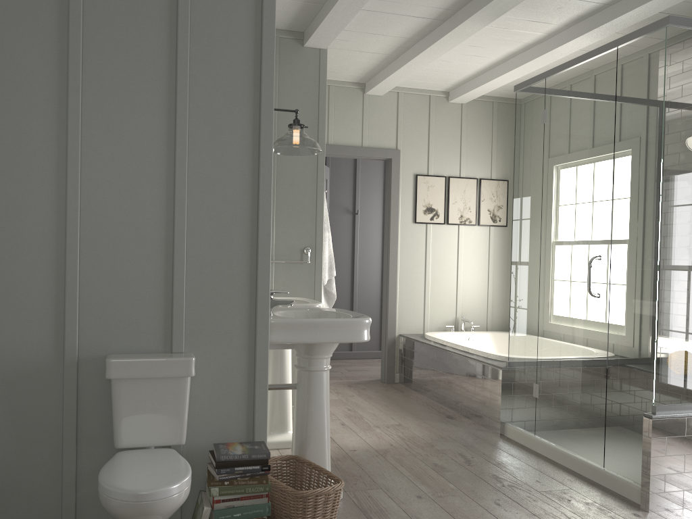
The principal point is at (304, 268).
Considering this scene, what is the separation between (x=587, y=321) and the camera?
3.32 meters

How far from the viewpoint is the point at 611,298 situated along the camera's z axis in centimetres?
316

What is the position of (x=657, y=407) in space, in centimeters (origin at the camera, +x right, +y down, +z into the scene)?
(170, 67, 287)

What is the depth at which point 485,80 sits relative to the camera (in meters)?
5.09

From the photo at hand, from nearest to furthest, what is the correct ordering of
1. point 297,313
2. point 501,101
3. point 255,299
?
point 255,299
point 297,313
point 501,101

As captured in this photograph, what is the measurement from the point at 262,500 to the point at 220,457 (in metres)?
0.25

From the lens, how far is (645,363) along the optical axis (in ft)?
9.62

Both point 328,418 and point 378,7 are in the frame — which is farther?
point 378,7

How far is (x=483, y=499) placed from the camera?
9.66 feet

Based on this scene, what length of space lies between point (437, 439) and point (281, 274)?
5.06 ft

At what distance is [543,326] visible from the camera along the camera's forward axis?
3.69 metres

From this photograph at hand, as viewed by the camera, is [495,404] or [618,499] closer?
[618,499]

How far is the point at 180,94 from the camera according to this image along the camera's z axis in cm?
236

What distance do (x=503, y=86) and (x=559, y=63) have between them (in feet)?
2.26

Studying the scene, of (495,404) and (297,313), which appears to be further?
(495,404)

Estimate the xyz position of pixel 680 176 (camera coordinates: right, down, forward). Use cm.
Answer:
(182, -45, 289)

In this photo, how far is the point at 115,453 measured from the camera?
2339mm

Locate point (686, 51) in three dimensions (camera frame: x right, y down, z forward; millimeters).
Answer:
(1845, -1046, 2877)

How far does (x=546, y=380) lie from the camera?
366 cm

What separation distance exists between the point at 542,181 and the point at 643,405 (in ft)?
4.78

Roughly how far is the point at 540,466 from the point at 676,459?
0.74m

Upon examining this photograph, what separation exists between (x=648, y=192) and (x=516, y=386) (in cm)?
156

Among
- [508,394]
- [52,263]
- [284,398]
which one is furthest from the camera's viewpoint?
[508,394]
